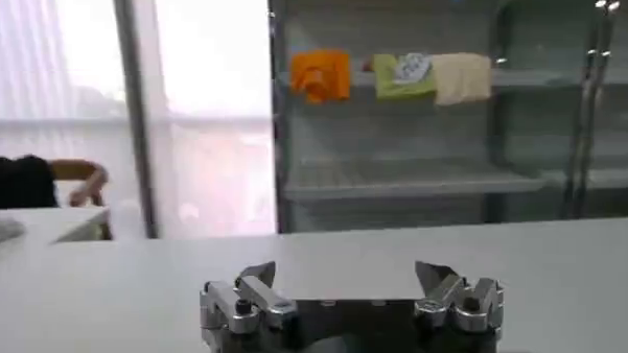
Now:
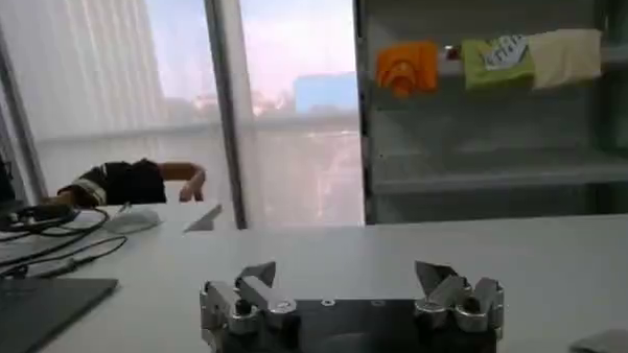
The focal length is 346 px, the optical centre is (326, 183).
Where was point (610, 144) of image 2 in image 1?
[500, 158]
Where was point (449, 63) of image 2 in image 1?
[361, 74]
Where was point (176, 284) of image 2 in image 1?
[17, 309]
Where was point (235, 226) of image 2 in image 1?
[142, 231]
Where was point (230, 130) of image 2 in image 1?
[138, 126]
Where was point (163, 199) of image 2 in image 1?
[51, 202]
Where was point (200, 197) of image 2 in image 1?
[97, 201]
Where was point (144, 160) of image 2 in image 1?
[30, 156]
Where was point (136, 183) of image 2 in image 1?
[18, 182]
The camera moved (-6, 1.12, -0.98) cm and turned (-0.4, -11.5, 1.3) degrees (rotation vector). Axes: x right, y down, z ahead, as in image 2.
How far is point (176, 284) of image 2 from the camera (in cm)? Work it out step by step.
Match in image 1: (17, 309)
Lens distortion: small
With the camera's turn undone = (17, 309) rotated by (0.4, 11.5, -1.3) degrees = (127, 295)
Disparity in x = 127 - 176 = -49 px
Pixels from centre = 127 - 326 = -199 px
Depth = (focal length * move right - pixels from centre * move ahead) / disparity = (346 * (-6) - (-199) * (-0.98)) / (-49) = (-2076 - 195.02) / (-49) = -2271.02 / (-49) = 46.3 cm
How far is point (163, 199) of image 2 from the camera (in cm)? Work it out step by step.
Match in image 1: (51, 202)
Lens distortion: small
With the camera's turn undone = (51, 202) rotated by (0.4, 11.5, -1.3) degrees = (150, 202)
Disparity in x = 150 - 163 = -13 px
Pixels from centre = 150 - 326 = -176 px
Depth = (focal length * move right - pixels from centre * move ahead) / disparity = (346 * (-6) - (-176) * (-0.98)) / (-13) = (-2076 - 172.48) / (-13) = -2248.48 / (-13) = 173.0 cm
